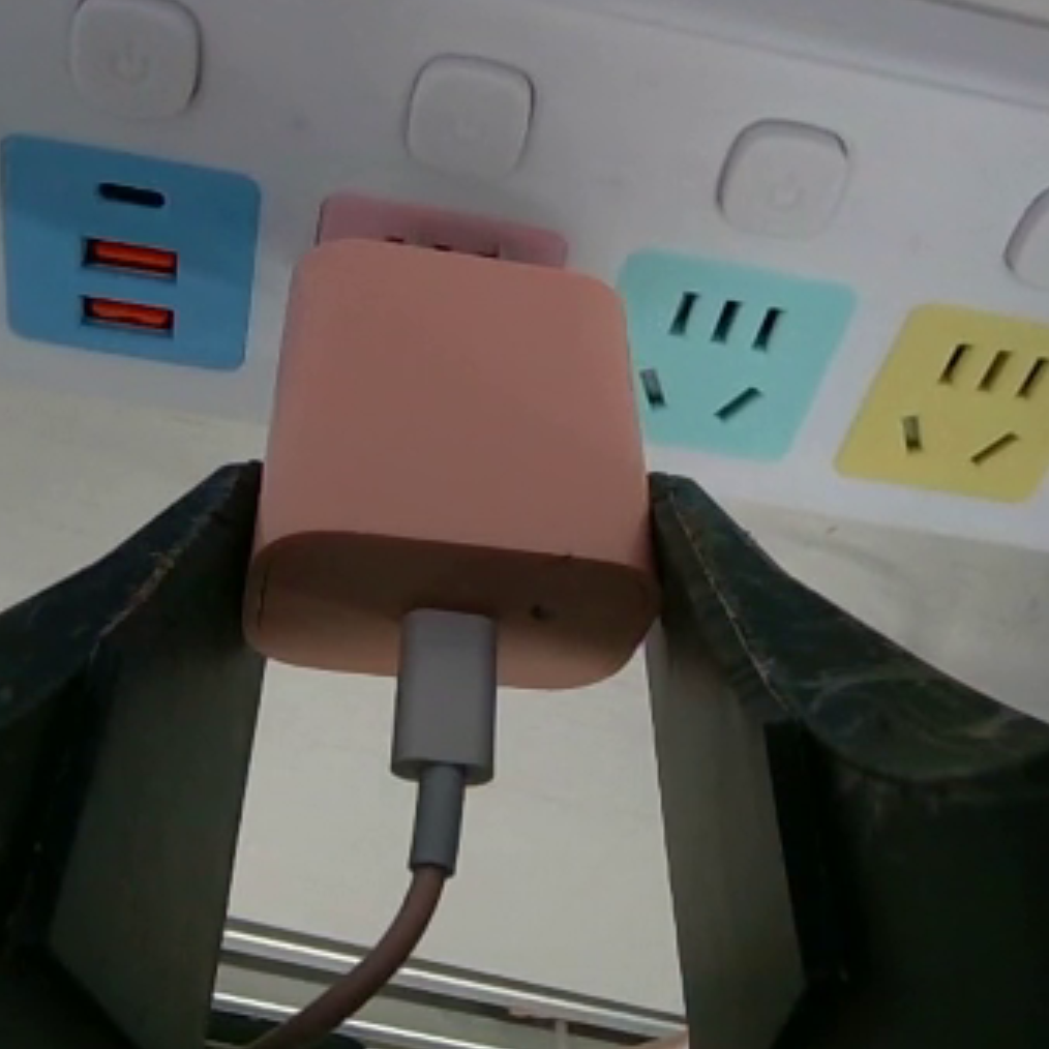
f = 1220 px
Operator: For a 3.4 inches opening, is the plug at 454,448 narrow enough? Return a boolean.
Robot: True
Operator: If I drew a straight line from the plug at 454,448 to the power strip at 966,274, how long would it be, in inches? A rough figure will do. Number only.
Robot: 3
